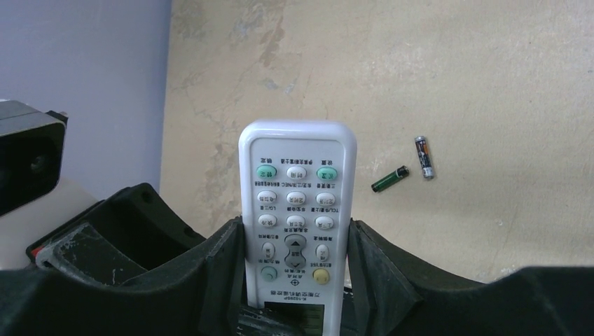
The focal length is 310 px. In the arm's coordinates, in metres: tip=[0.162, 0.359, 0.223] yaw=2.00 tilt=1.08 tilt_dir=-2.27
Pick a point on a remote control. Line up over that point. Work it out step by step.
Remote control: pixel (298, 210)
Going straight down, the gripper lands at: (298, 225)
Offset right in the image ≈ 0.013 m
Offset up in the image ≈ 0.008 m
Image right, in the arm's axes = (cos(yaw), sin(yaw)) = (cos(2.00), sin(2.00)) = (-0.416, 0.909)
Image up, in the arm's axes = (-sin(yaw), cos(yaw)) = (-0.909, -0.416)
Move = offset right × image right + offset up × image up = 0.013 × (-0.416, 0.909) + 0.008 × (-0.909, -0.416) = (-0.013, 0.008) m
Target = tip + move = (0.162, 0.359) + (-0.013, 0.008) = (0.149, 0.367) m
Distance to move = √((-0.013)² + 0.008²) = 0.015 m
Lined up to begin with (within 0.02 m)? 0.015 < 0.02, so yes
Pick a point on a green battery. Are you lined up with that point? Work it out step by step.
Green battery: pixel (389, 180)
Going straight down, the gripper lands at: (298, 225)
Offset right in the image ≈ -0.034 m, after correcting for the viewing angle (in raw pixels, the point is right of the landing spot)
Offset up in the image ≈ 0.037 m
Image right, in the arm's axes = (cos(yaw), sin(yaw)) = (cos(2.00), sin(2.00)) = (-0.416, 0.909)
Image up, in the arm's axes = (-sin(yaw), cos(yaw)) = (-0.909, -0.416)
Move = offset right × image right + offset up × image up = -0.034 × (-0.416, 0.909) + 0.037 × (-0.909, -0.416) = (-0.019, -0.046) m
Target = tip + move = (0.162, 0.359) + (-0.019, -0.046) = (0.143, 0.313) m
Distance to move = √((-0.019)² + (-0.046)²) = 0.050 m
Lined up (within 0.02 m)? 0.050 ≥ 0.02, so no
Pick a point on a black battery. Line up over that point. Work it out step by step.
Black battery: pixel (423, 157)
Going straight down, the gripper lands at: (298, 225)
Offset right in the image ≈ 0.002 m
Offset up in the image ≈ 0.057 m
Image right, in the arm's axes = (cos(yaw), sin(yaw)) = (cos(2.00), sin(2.00)) = (-0.416, 0.909)
Image up, in the arm's axes = (-sin(yaw), cos(yaw)) = (-0.909, -0.416)
Move = offset right × image right + offset up × image up = 0.002 × (-0.416, 0.909) + 0.057 × (-0.909, -0.416) = (-0.053, -0.022) m
Target = tip + move = (0.162, 0.359) + (-0.053, -0.022) = (0.109, 0.337) m
Distance to move = √((-0.053)² + (-0.022)²) = 0.057 m
Lined up to begin with (within 0.02 m)? 0.057 ≥ 0.02, so no
